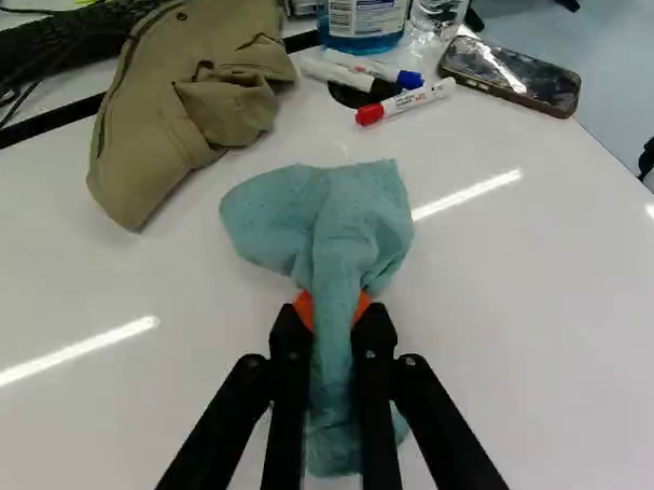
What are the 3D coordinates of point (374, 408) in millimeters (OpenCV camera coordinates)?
(19, 65, 98)

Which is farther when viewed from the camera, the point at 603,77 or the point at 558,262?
the point at 603,77

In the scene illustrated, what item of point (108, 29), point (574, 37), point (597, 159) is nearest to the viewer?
point (597, 159)

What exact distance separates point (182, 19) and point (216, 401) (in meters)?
0.417

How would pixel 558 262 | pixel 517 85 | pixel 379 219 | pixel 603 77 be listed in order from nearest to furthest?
pixel 379 219
pixel 558 262
pixel 517 85
pixel 603 77

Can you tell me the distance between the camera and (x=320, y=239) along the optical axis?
0.451 feet

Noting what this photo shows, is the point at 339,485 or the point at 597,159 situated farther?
the point at 597,159

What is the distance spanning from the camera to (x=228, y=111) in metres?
0.248

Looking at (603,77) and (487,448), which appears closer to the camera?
(487,448)

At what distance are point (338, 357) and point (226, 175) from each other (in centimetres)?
21.9

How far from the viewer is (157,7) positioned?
1.123 feet

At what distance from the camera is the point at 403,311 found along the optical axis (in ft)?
0.665

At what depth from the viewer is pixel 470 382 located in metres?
0.181

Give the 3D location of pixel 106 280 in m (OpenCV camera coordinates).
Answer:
(-0.189, 0.031, 0.218)

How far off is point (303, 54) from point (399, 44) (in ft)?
0.420

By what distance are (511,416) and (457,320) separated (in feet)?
0.233

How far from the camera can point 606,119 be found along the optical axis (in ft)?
4.487

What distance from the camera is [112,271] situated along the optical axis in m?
0.221

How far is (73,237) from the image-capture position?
236 millimetres

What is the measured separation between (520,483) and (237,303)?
23.3cm

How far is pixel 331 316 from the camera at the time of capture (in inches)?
4.71

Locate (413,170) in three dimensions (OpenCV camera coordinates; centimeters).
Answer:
(8.7, -7.5, 26.0)

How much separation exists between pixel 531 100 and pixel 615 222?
0.157 metres
